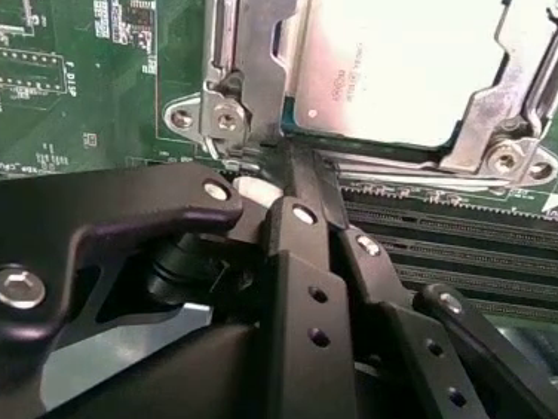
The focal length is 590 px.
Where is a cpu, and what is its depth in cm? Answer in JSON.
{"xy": [401, 24], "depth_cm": 12.5}
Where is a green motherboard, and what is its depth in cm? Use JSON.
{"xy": [23, 2], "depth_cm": 13.9}
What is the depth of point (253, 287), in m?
0.10
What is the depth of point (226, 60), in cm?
13.6
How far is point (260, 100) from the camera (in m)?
0.14
